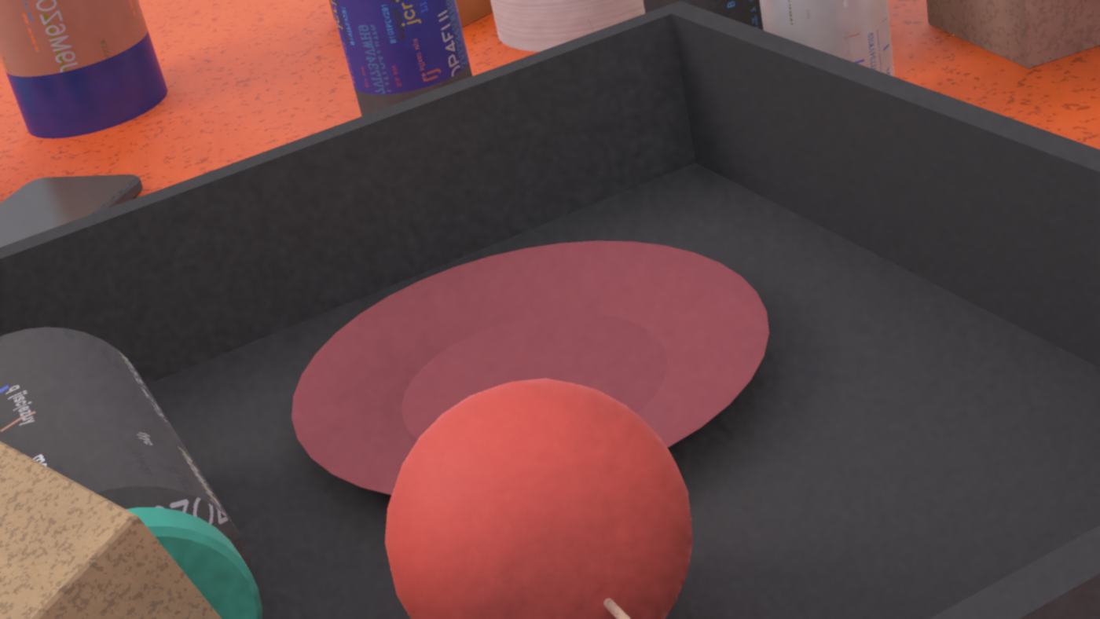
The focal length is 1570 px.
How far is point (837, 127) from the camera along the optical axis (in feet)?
1.974

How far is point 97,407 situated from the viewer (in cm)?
47.3

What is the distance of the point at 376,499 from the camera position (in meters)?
0.530

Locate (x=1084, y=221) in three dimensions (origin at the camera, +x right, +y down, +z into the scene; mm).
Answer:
(168, -28, 495)

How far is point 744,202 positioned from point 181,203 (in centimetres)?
23.6

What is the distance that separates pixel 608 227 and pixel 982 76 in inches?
8.25

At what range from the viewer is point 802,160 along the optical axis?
0.635m

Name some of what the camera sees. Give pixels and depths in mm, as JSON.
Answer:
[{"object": "plate", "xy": [528, 327], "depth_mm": 606}]

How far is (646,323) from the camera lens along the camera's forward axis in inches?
23.21

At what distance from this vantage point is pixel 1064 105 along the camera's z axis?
705 mm

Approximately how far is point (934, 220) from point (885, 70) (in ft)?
0.494

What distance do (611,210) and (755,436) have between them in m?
0.198

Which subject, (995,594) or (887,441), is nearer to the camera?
(995,594)

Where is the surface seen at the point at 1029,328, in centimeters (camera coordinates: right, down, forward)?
(16.5, 0.7, 54.2)

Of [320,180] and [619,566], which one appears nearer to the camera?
[619,566]

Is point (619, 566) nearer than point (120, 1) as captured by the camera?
Yes

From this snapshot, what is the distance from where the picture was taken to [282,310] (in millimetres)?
651

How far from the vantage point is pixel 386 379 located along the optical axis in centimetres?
58.5
